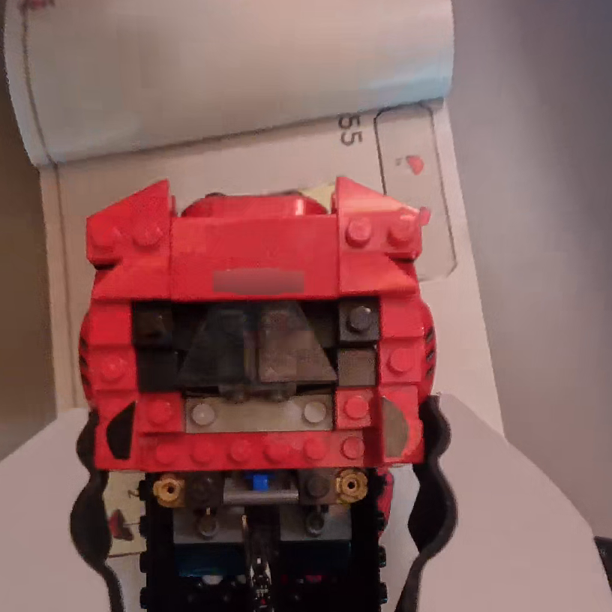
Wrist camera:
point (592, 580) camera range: 7.7 centimeters
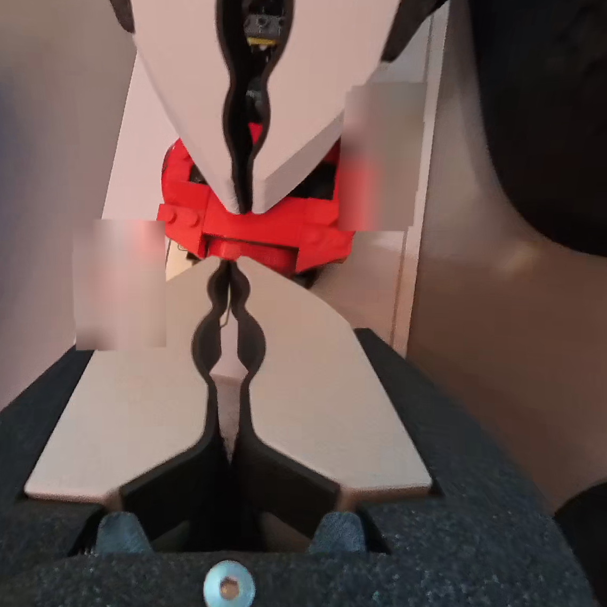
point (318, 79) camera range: 9.9 centimeters
